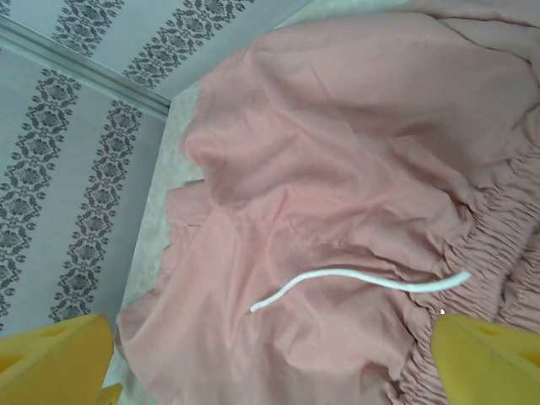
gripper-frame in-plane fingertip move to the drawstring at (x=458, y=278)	right by 12cm, down by 6cm
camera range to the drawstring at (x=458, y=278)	21cm
